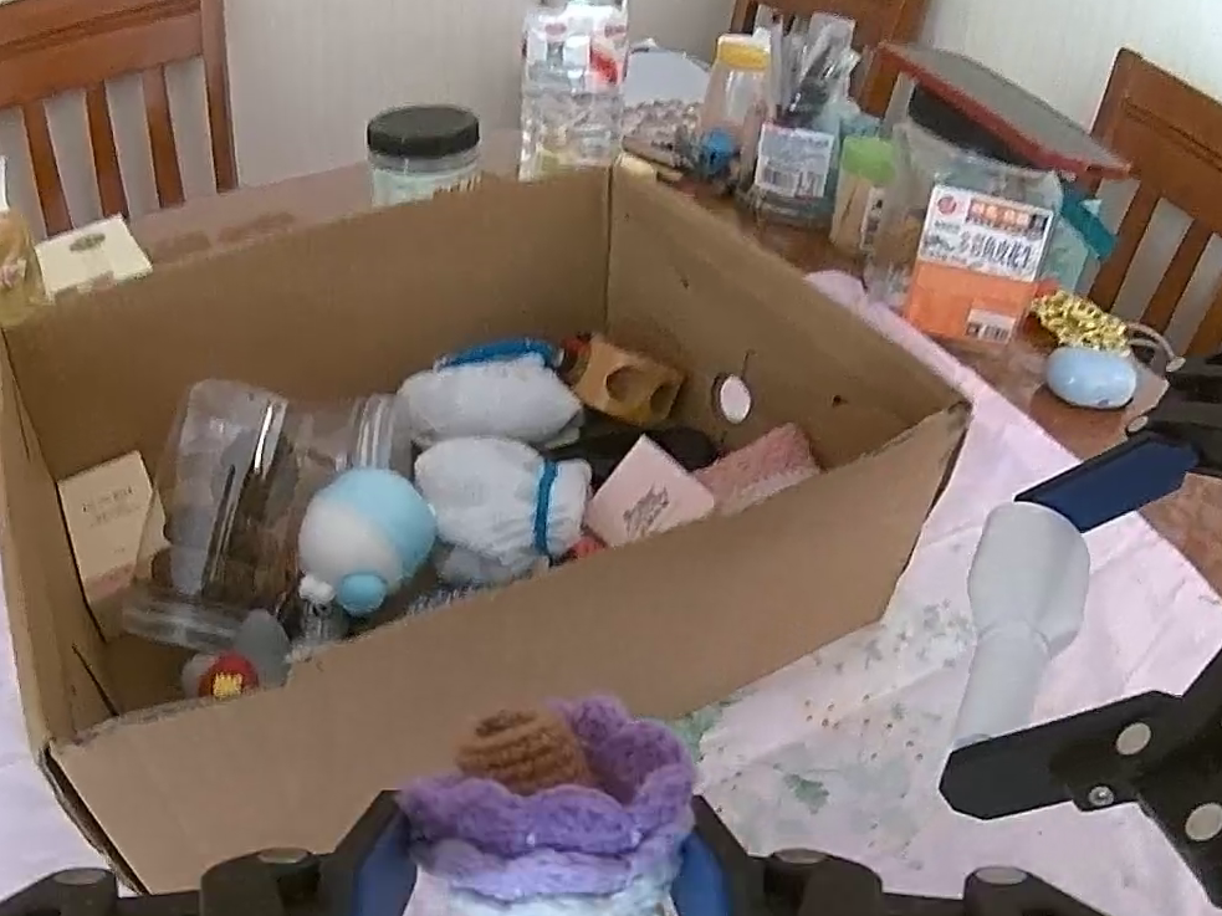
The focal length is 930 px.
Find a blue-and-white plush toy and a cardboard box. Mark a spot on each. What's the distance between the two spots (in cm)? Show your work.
Blue-and-white plush toy: at (364, 530), depth ≈ 30.6 cm
Cardboard box: at (330, 311), depth ≈ 37.8 cm
Gap across the image ≈ 10.5 cm
Depth gap = 37.8 − 30.6 = 7.2 cm
Total distance = √(gap across the image² + depth gap²) = √(10.5² + 7.2²) = 12.7 cm
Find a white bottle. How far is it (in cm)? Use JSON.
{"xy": [578, 19], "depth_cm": 46.9}
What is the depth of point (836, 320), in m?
0.319
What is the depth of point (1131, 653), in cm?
34.2
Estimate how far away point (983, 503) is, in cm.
40.1
